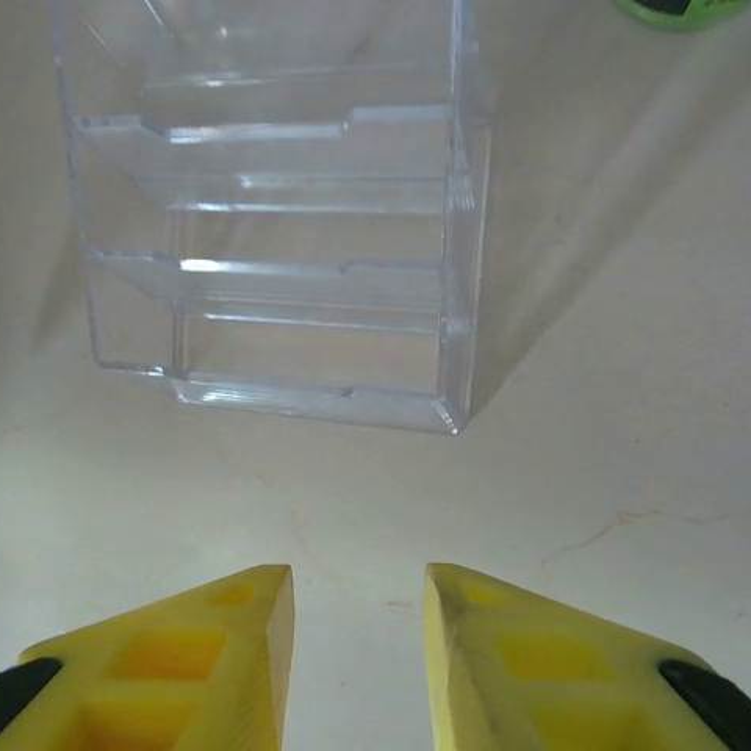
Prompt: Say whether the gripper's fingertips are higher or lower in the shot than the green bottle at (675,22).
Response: lower

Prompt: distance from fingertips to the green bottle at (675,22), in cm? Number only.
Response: 16.5

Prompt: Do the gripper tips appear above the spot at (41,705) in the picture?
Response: yes

